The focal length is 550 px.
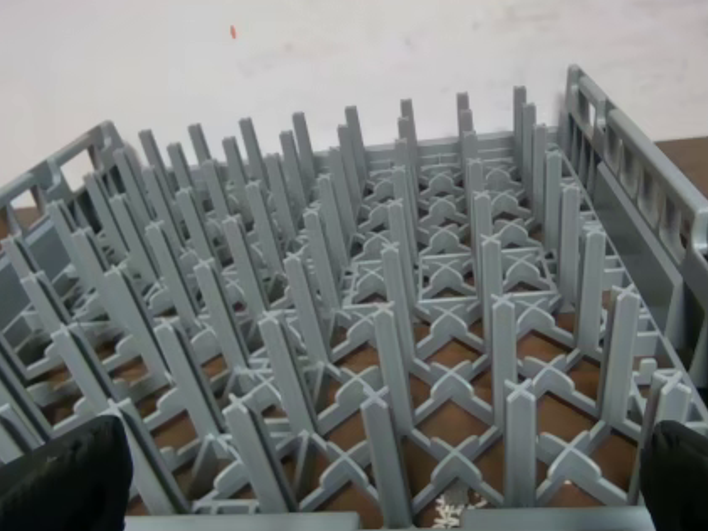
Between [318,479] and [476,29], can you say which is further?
[476,29]

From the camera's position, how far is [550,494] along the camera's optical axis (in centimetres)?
24.5

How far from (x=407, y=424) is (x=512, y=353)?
2.77 inches

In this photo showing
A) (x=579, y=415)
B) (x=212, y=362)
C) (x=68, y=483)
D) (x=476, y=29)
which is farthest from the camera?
(x=476, y=29)

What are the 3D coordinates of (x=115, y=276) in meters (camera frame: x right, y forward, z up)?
(-0.144, 0.340, -0.006)

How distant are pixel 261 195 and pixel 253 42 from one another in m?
0.219

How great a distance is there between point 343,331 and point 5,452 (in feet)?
0.652

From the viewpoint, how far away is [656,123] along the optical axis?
1.809 feet

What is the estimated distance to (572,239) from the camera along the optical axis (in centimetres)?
33.5

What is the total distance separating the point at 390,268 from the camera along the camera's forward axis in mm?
304

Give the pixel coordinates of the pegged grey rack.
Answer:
(401, 338)

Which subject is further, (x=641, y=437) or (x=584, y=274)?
(x=584, y=274)

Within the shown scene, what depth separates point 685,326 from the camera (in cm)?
28.0

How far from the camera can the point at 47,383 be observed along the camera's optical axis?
38.0 centimetres

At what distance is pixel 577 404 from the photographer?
28.3 cm

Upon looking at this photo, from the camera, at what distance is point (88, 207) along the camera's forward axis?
543 millimetres

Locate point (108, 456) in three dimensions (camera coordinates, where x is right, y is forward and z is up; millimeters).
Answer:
(-40, 92, -31)

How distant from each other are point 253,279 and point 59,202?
0.725 feet
